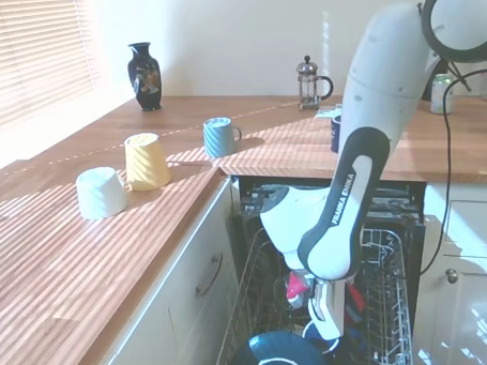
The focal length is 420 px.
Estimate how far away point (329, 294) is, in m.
0.760
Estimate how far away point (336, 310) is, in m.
0.760
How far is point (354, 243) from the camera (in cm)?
62.5
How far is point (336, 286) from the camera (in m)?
0.812
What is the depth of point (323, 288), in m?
0.760
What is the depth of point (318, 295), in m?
0.749
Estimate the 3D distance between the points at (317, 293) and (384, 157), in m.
0.306
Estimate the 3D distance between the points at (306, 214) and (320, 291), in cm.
14.3
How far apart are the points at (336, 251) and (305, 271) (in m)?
0.155
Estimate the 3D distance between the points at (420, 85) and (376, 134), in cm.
9.2
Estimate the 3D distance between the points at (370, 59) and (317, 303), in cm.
42.4
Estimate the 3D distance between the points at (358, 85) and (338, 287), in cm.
42.2
